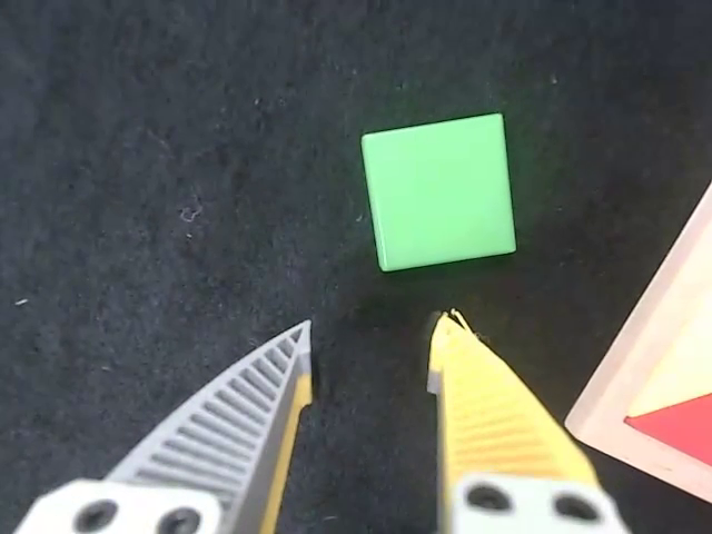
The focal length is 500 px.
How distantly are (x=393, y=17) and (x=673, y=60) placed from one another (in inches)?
2.89

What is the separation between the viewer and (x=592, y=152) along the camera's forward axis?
0.14 m

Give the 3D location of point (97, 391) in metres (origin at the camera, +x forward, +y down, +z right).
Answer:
(0.147, 0.038, -0.072)

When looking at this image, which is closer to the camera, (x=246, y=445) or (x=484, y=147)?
(x=246, y=445)

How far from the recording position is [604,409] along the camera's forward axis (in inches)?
5.61

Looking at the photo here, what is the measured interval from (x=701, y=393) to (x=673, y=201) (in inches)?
2.14

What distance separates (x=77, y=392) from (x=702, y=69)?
193 mm

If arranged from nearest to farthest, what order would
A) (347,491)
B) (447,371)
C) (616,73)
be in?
(447,371), (616,73), (347,491)

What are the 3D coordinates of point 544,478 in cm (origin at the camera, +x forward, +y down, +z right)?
(7.9, 3.4, 3.1)

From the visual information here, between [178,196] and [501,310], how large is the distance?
95 millimetres

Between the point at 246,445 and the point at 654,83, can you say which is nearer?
the point at 246,445

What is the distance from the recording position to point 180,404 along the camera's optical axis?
0.15 meters

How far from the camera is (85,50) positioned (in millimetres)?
129

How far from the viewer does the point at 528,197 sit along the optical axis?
5.40 inches

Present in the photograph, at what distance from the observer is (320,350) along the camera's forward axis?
0.476 feet

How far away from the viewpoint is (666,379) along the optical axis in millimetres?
141

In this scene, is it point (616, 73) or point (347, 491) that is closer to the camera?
point (616, 73)

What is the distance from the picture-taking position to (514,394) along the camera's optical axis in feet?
0.33

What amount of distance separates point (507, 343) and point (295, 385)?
0.07 m

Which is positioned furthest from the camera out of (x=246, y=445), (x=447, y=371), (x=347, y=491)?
(x=347, y=491)

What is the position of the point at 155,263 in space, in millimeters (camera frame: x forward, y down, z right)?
(140, 1, -52)

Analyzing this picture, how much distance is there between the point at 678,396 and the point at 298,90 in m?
0.13

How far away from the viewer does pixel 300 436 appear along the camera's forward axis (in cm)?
15.0
